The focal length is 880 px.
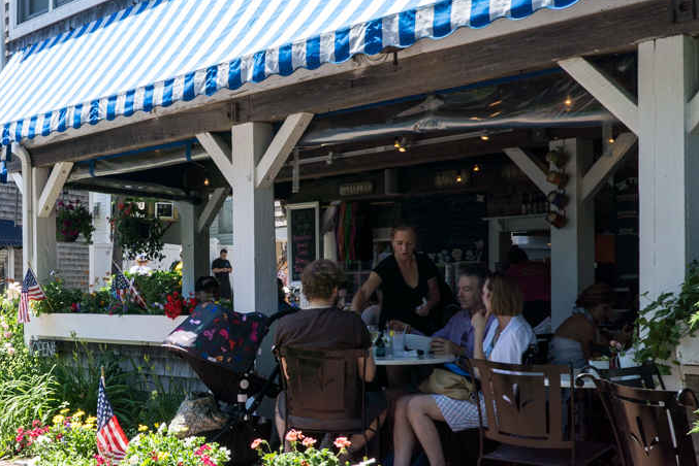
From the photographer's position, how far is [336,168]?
35.5 feet

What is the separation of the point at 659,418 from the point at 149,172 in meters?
8.61

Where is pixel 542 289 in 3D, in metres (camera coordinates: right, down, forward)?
(2.06, 0.60, 9.47)

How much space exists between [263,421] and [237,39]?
8.68 ft

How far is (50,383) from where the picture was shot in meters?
7.63

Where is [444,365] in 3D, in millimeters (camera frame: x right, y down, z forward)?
(670, 937, 6241)

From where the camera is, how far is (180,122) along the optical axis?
729 cm

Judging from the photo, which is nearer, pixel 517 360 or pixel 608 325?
pixel 517 360

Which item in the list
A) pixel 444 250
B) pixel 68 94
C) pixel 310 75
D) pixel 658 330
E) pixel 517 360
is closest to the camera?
pixel 658 330

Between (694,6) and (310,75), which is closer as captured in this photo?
(694,6)

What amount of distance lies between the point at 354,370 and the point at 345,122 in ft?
9.10

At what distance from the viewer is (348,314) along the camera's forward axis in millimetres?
5010

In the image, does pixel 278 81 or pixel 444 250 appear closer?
pixel 278 81

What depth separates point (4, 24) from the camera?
10636 millimetres

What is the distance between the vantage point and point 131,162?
29.6ft

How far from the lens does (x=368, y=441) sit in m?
5.58

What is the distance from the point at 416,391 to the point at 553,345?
101cm

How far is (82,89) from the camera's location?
24.3 ft

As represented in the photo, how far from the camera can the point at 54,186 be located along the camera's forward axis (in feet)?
28.7

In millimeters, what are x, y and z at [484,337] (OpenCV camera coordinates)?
(847, 657, 5544)

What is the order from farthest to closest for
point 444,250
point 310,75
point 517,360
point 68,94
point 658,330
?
point 444,250
point 68,94
point 310,75
point 517,360
point 658,330

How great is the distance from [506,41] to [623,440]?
242cm

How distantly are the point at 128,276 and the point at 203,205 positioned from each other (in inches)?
173
